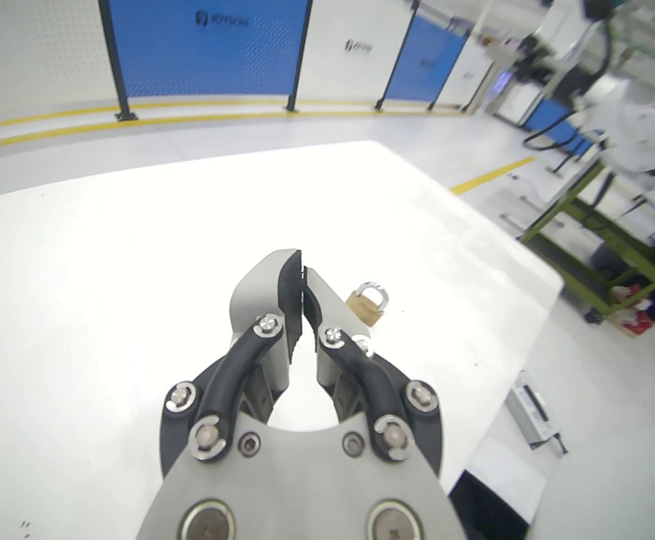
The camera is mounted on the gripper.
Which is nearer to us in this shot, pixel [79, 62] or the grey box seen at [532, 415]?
the grey box seen at [532, 415]

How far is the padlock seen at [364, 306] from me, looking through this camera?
0.29 m

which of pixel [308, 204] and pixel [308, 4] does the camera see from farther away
pixel [308, 4]

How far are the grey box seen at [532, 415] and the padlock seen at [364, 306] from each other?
1.11 m

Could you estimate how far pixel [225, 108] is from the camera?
2.01 m

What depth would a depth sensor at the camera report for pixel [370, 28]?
2.30 m

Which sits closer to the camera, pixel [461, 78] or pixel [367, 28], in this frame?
pixel [367, 28]

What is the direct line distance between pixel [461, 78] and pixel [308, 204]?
5.08 m

